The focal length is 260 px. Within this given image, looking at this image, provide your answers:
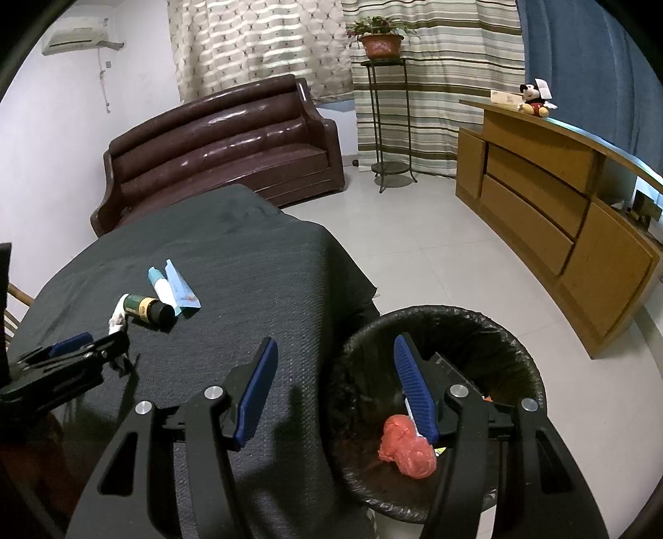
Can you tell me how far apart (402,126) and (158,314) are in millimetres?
1885

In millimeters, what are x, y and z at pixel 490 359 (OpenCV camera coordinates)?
(184, 97, 250)

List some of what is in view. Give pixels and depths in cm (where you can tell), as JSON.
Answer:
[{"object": "crumpled red plastic wad", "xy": [408, 452], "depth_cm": 20.9}, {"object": "black plastic bag", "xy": [518, 340]}, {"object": "pale tiled floor", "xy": [414, 248], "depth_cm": 113.6}]

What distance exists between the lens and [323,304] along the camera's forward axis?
0.612ft

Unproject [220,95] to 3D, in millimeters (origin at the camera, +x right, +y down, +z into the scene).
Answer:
(-891, -1408, 1418)

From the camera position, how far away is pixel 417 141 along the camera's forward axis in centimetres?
159.0

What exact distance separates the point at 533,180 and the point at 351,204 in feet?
3.506

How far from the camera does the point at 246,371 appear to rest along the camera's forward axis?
8.6 centimetres

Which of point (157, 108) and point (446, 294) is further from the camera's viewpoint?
point (157, 108)

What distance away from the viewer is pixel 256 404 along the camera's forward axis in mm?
78

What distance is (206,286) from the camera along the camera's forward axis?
0.211m

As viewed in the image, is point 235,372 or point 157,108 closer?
point 235,372

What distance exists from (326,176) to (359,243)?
0.639 metres

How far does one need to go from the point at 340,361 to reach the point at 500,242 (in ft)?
3.936

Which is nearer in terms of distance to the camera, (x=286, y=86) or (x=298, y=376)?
(x=298, y=376)

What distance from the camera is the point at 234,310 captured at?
0.599ft

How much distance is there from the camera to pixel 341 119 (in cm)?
181.5

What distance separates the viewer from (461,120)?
1.317 meters
